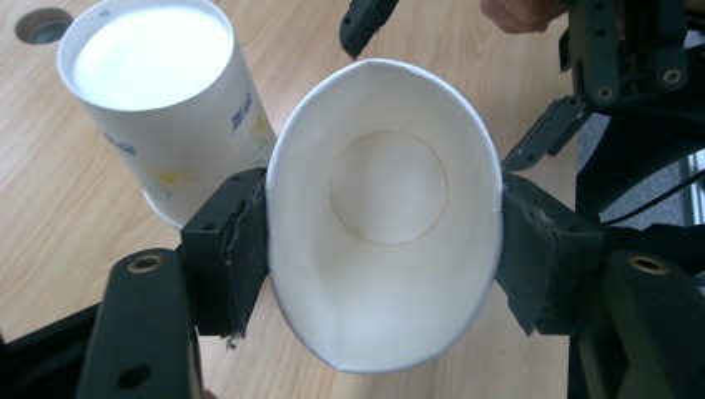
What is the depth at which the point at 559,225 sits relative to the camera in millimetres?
71

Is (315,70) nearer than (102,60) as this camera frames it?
No

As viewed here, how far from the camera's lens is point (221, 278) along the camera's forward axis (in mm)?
72

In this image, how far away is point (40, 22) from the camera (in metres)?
0.344

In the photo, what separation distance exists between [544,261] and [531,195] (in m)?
0.019

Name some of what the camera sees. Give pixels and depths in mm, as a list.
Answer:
- cup (386, 178): 115 mm

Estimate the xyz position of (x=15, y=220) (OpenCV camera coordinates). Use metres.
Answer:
(-0.248, 0.015, 0.264)

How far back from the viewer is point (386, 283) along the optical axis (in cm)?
10.8

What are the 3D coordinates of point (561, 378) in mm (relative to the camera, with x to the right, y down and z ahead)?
(145, 124, 248)

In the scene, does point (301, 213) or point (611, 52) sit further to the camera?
point (611, 52)

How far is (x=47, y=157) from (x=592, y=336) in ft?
1.207

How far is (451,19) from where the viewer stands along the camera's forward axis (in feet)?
1.259

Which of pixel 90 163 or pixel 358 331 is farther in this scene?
pixel 90 163

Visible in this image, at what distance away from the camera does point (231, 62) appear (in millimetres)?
117

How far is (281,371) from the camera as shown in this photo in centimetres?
23.7

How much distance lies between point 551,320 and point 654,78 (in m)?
0.126

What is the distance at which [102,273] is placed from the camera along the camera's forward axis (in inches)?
9.99
